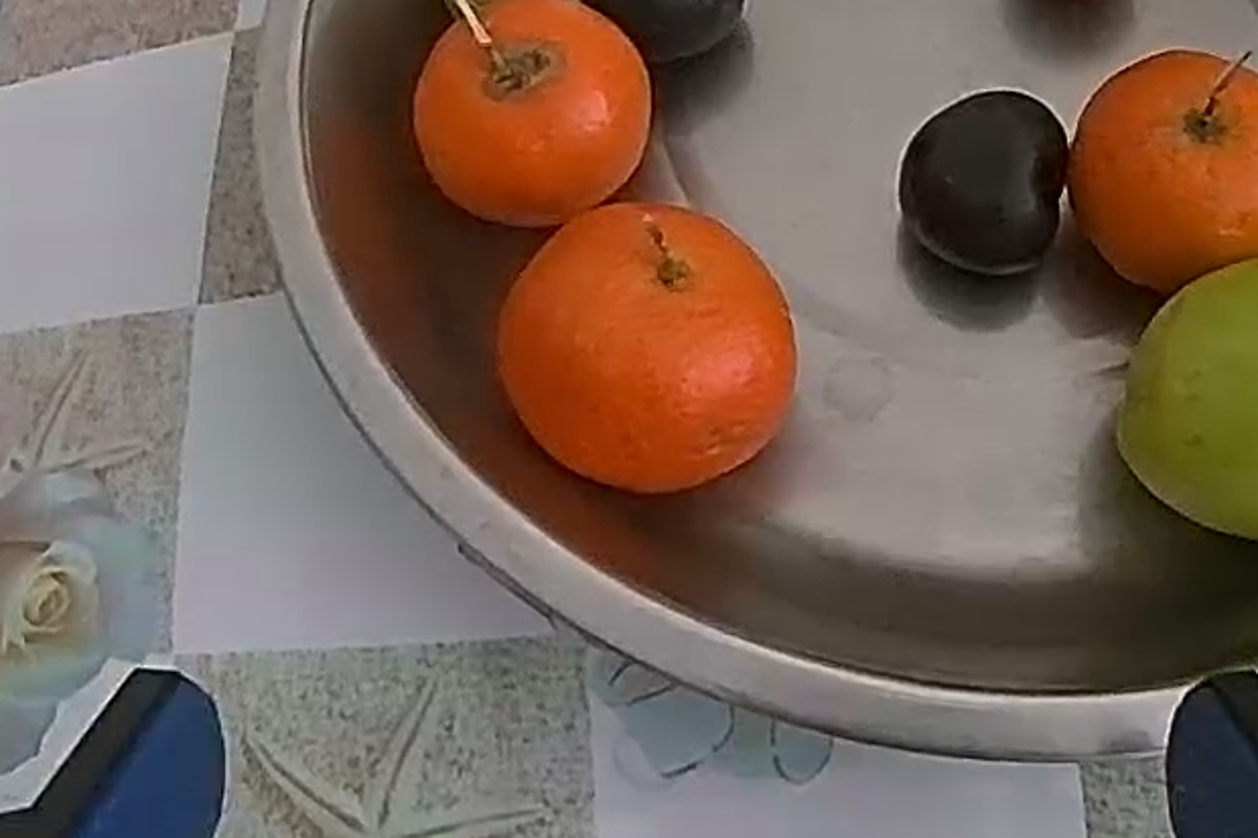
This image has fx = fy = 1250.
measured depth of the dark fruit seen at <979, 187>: 0.18 m
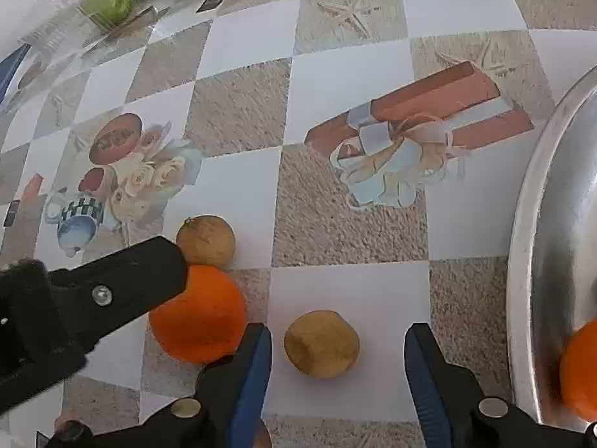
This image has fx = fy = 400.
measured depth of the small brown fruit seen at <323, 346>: 0.13 m
